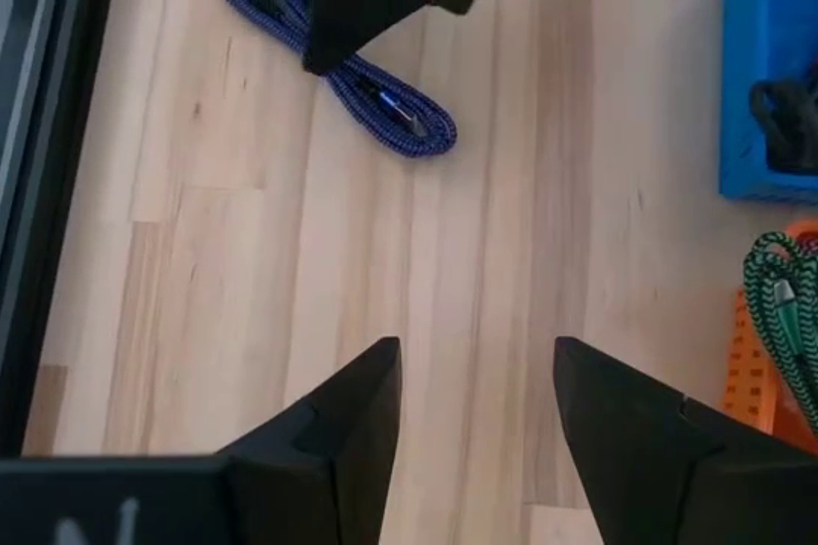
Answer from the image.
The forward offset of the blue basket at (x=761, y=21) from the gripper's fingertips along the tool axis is 0.112 m.
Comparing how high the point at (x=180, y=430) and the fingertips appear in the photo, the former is lower.
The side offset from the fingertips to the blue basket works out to 0.114 m to the right.
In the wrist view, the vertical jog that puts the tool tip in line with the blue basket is 0.084 m up.
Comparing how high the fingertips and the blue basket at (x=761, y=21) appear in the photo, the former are lower.
